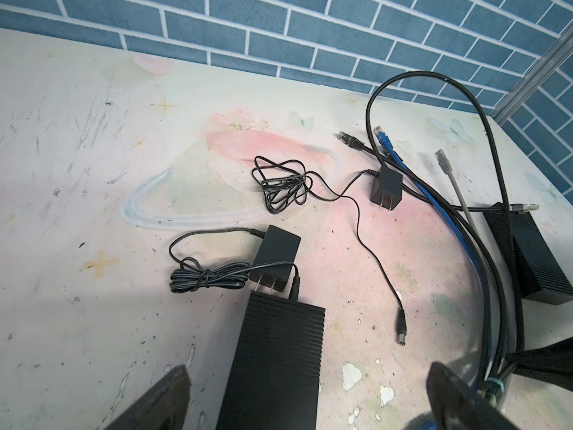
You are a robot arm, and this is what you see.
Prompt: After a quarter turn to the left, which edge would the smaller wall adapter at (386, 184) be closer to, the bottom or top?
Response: top

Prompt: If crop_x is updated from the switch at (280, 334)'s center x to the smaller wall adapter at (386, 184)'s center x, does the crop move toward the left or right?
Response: right

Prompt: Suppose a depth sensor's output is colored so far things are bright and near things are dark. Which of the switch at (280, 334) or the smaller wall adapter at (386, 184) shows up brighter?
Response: the smaller wall adapter

